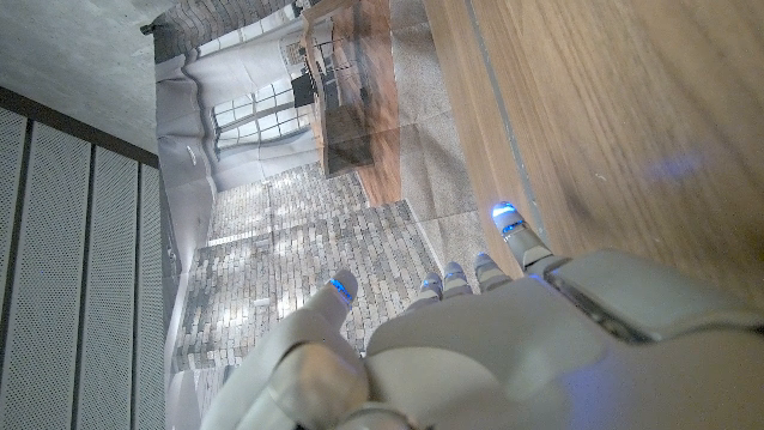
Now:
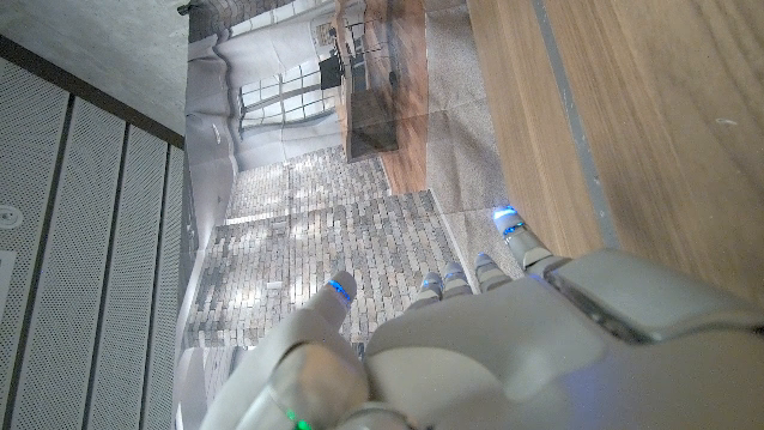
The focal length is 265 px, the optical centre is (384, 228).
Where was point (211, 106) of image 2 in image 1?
[184, 127]
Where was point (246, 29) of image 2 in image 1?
[214, 48]
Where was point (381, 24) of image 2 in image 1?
[349, 43]
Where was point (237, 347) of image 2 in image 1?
[229, 366]
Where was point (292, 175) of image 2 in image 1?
[272, 193]
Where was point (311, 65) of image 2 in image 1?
[283, 83]
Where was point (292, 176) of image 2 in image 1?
[272, 194]
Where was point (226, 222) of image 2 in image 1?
[208, 243]
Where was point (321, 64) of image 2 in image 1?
[293, 82]
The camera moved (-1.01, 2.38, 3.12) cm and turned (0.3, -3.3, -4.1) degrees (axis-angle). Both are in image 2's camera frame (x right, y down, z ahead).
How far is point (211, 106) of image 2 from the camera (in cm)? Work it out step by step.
In image 1: (184, 127)
Lens distortion: small, but non-square pixels can throw off triangulation
Estimated depth ≈ 77.6 cm
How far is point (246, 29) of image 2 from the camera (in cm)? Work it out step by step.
In image 1: (214, 48)
Lens distortion: small, but non-square pixels can throw off triangulation
Estimated depth ≈ 79.6 cm
